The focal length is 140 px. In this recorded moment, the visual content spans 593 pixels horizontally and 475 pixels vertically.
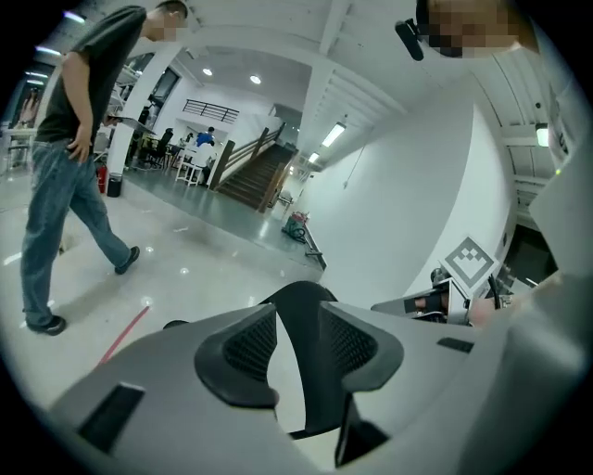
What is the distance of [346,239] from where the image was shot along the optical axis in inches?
67.03

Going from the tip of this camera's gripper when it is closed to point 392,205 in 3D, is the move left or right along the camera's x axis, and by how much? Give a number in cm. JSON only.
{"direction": "right", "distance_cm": 87.6}

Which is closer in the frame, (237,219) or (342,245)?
(342,245)

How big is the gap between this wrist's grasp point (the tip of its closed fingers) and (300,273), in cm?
177.2

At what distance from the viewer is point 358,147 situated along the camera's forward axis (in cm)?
254.8

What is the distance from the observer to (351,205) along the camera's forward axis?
6.345 feet

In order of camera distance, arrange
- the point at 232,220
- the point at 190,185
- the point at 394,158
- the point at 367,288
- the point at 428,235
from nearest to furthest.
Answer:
the point at 428,235 < the point at 367,288 < the point at 394,158 < the point at 232,220 < the point at 190,185

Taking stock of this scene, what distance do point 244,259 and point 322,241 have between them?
1.32 metres

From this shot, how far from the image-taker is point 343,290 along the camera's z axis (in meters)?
1.32

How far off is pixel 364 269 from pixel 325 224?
1.49 m

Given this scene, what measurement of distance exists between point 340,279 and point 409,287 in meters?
0.80

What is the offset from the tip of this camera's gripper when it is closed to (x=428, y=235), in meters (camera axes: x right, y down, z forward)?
(0.834, -0.062, 0.598)

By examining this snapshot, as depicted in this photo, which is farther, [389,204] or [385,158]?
[385,158]

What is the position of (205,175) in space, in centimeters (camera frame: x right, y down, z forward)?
(-234.5, -154.8, 304.1)

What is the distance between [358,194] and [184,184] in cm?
343.3

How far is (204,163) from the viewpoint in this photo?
274.4 cm

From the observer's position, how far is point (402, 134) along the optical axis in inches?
49.17

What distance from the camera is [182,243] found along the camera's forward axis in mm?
1375

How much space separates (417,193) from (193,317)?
1936 mm

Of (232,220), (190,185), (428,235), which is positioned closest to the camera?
(428,235)

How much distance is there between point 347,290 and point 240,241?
1325 millimetres

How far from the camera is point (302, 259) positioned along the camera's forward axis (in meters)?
1.95

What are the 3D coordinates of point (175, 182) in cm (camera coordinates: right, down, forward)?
(-255.0, -113.7, 229.0)

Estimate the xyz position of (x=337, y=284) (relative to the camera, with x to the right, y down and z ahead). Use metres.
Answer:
(0.443, 0.527, 1.466)

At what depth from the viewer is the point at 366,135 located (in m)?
2.33

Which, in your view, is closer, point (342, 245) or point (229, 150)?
point (342, 245)

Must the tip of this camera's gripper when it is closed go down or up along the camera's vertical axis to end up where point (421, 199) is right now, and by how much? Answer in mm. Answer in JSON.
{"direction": "up", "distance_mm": 331}
